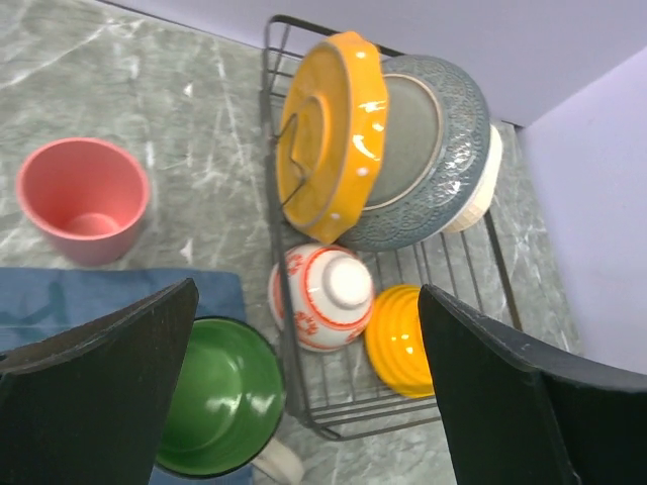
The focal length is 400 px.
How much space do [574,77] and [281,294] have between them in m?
0.631

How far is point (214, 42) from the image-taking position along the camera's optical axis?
0.496 m

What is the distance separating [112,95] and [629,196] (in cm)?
73.3

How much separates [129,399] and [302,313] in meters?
0.264

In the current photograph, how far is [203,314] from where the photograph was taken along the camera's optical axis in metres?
0.373

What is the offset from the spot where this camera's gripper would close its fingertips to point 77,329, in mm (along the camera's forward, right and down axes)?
(-53, -54, 3)

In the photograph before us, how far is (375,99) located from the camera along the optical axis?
0.978 feet

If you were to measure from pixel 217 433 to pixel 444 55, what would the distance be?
575mm

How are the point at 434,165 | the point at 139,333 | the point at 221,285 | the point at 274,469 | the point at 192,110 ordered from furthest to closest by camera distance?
the point at 192,110
the point at 221,285
the point at 434,165
the point at 274,469
the point at 139,333

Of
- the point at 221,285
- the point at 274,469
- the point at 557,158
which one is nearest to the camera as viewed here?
the point at 274,469

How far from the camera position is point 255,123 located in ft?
1.585

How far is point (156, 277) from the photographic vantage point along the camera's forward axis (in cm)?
36.9

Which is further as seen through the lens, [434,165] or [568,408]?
[434,165]

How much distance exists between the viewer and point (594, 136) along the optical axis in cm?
66.0

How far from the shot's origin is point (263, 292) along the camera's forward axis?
1.361ft

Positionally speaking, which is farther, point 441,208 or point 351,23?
point 351,23

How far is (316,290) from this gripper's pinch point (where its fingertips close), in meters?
0.212

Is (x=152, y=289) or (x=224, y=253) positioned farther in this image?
(x=224, y=253)

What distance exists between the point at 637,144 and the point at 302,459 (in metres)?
0.663

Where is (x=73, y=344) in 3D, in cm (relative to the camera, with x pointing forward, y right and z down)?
(8.6, -5.5, 2.2)

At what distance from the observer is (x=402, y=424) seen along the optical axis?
0.436 meters

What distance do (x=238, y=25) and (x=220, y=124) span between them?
14.8 centimetres

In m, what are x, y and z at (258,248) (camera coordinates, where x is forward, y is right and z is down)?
(0.429, -0.069, 0.003)

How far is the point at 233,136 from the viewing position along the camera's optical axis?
0.462m

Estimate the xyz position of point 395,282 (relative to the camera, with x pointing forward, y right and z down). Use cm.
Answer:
(49.9, 9.3, 4.7)

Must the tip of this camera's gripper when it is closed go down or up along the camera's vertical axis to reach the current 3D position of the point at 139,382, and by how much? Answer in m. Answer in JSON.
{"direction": "down", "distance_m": 0.019}

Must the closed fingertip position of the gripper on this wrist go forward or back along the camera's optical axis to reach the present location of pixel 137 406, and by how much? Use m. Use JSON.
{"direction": "back", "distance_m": 0.045}
